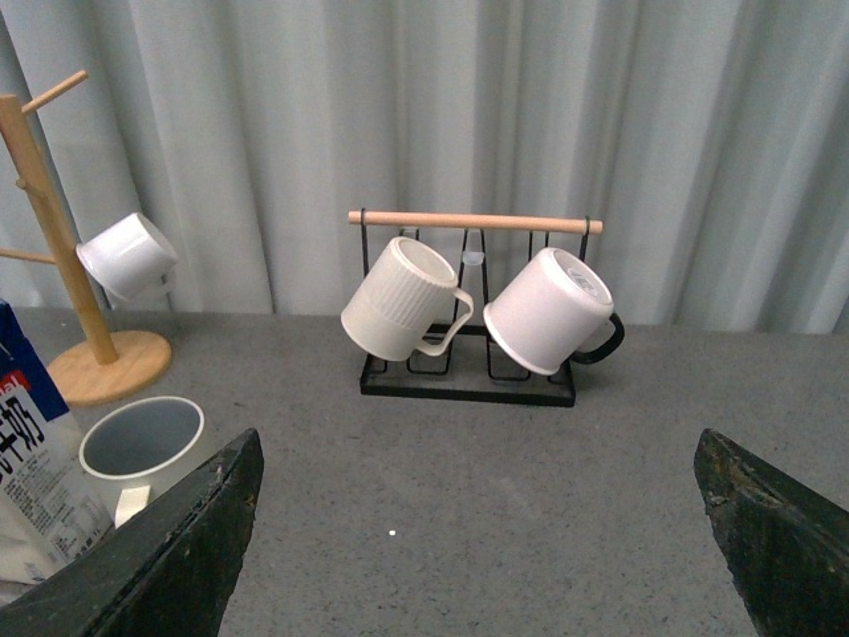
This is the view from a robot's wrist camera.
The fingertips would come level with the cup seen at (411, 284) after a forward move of 13.8 inches.
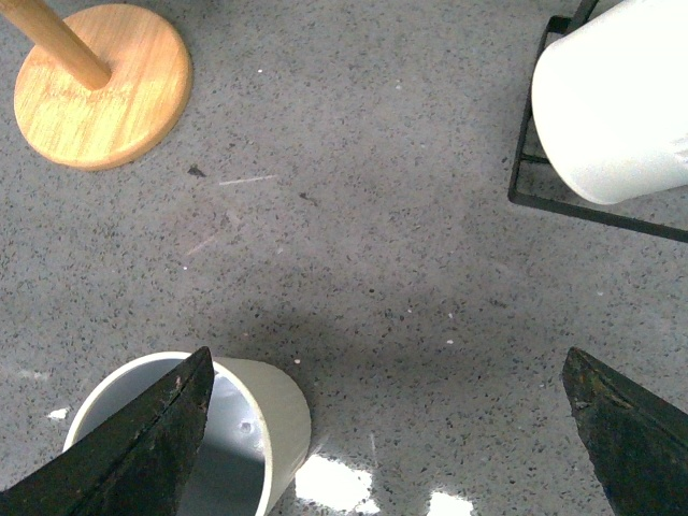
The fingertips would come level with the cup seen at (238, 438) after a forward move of 3.3 inches.
